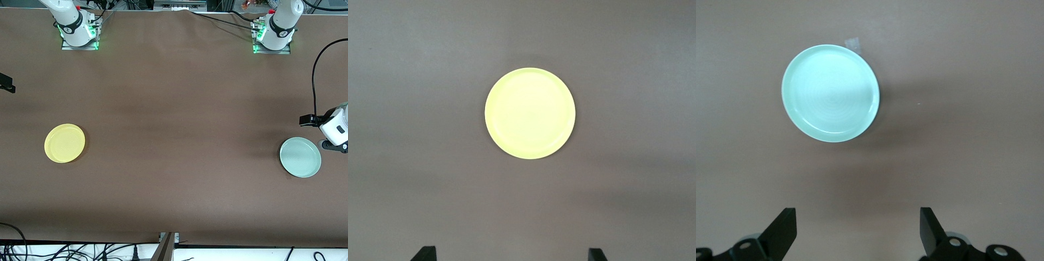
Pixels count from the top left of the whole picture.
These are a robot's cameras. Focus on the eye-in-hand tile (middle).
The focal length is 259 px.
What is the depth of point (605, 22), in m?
0.49
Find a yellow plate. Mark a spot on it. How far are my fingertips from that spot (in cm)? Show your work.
Where the fingertips would meet: pixel (515, 254), depth ≈ 16.4 cm
Yellow plate: pixel (529, 113), depth ≈ 54.2 cm
Ahead = object depth − fingertip depth = 54.2 − 16.4 = 37.8 cm
Right of the fingertips ≈ 0.5 cm
Down from the fingertips ≈ -15.9 cm
Straight-line distance = √(ahead² + right² + down²) = √(37.8² + 0.5² + (-15.9)²) = 41.0 cm
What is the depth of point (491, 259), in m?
0.64
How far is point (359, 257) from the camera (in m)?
0.66
